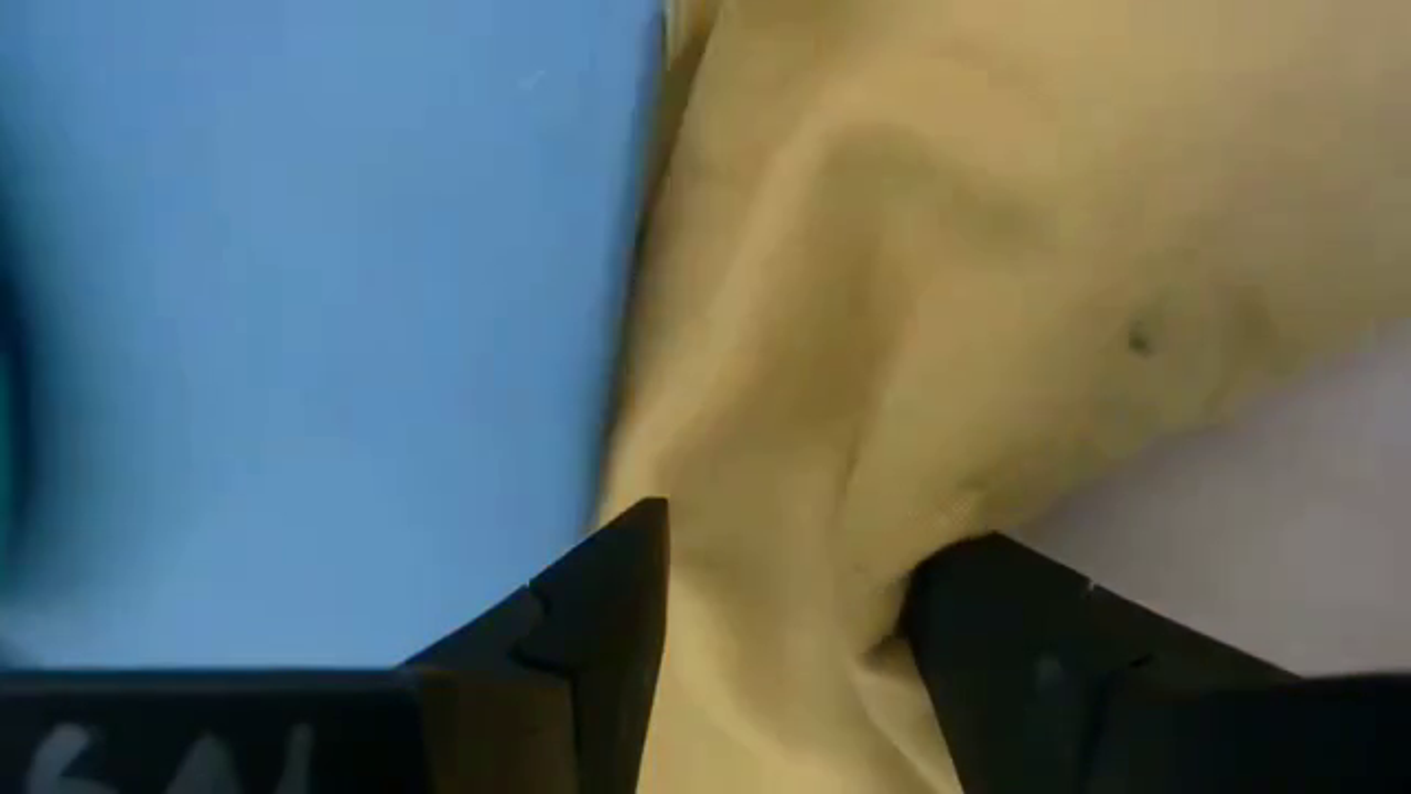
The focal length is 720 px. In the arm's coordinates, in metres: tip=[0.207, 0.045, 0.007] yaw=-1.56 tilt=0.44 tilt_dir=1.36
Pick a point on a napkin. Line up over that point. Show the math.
Napkin: at (772, 508)
Where the gripper would land: (813, 480)
Gap right in the image ≈ -0.006 m
Gap up in the image ≈ -0.006 m
Image right, in the arm's axes = (cos(yaw), sin(yaw)) = (cos(-1.56), sin(-1.56)) = (0.011, -1.000)
Image up, in the arm's axes = (-sin(yaw), cos(yaw)) = (1.000, 0.011)
Move = gap right × image right + gap up × image up = -0.006 × (0.011, -1.000) + (-0.006) × (1.000, 0.011) = (-0.006, 0.006) m
New position = tip + move = (0.207, 0.045) + (-0.006, 0.006) = (0.201, 0.051) m
Distance to move = √((-0.006)² + 0.006²) = 0.008 m
Lined up already (within 0.02 m)? 0.008 < 0.02, so yes
